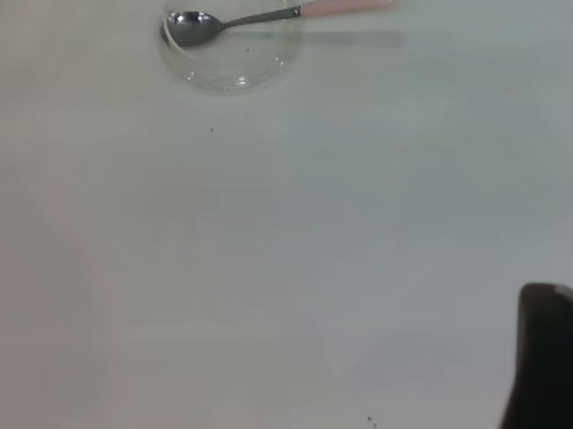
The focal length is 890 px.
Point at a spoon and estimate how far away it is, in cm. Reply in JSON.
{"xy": [191, 30], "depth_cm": 54.0}
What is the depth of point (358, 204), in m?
0.487
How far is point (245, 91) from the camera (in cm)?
52.3
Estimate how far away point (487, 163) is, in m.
0.499
